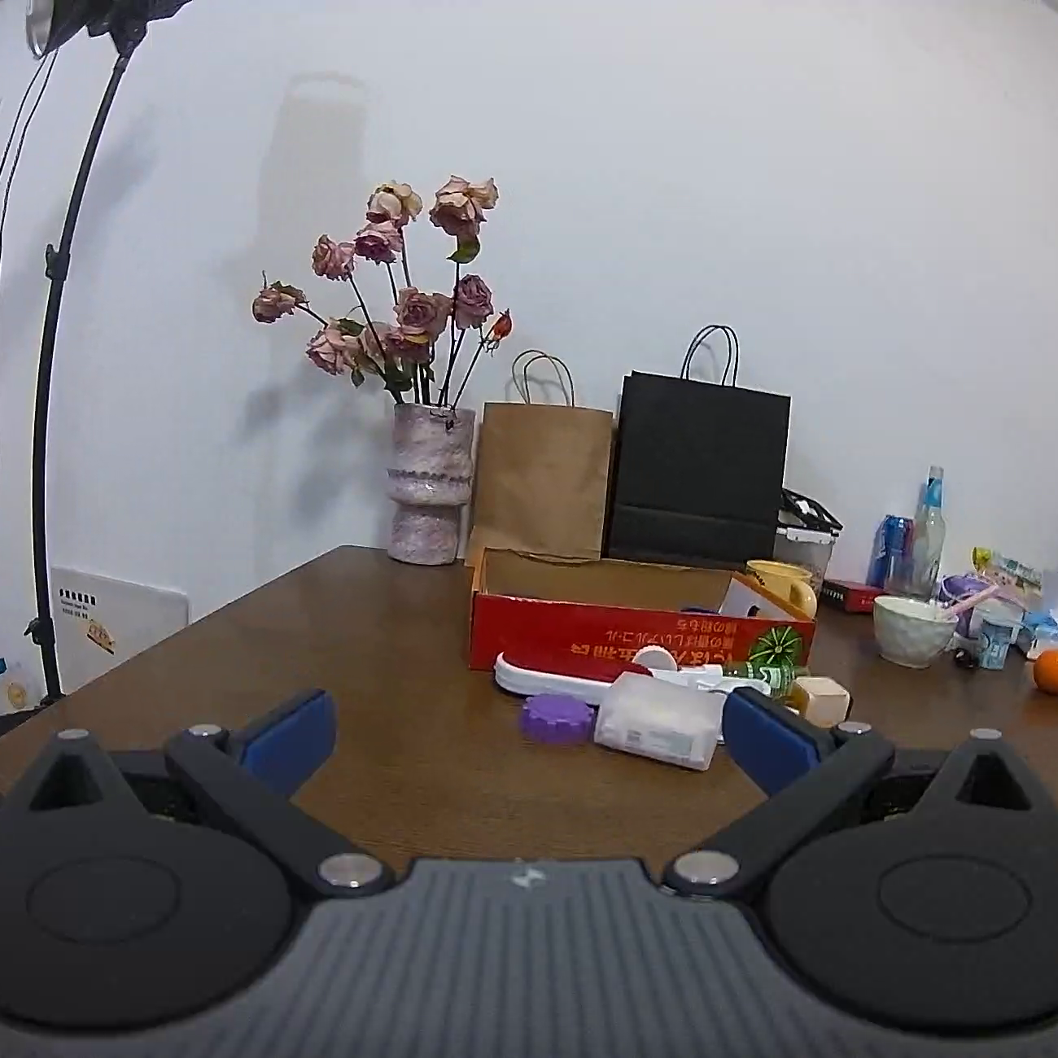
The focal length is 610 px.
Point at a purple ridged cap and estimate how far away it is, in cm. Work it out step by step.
Pixel: (557, 719)
Edges: (520, 719), (593, 719)
Span in the image = 593 - 520 = 73 px
Physical span ≈ 5.3 cm
Depth = focal length · physical span / span in the image = 610 · 5.3 / 73 = 44.3 cm
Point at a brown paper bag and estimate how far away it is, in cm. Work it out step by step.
Pixel: (542, 481)
Edges: (477, 455), (608, 468)
Span in the image = √((608 - 477)² + (468 - 455)²) = 132 px
Physical span ≈ 21.0 cm
Depth = focal length · physical span / span in the image = 610 · 21.0 / 132 = 97.0 cm
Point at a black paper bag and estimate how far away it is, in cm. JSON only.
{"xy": [701, 472], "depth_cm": 87.5}
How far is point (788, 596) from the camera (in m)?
0.755
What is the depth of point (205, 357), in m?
1.000
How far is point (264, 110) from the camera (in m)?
0.908
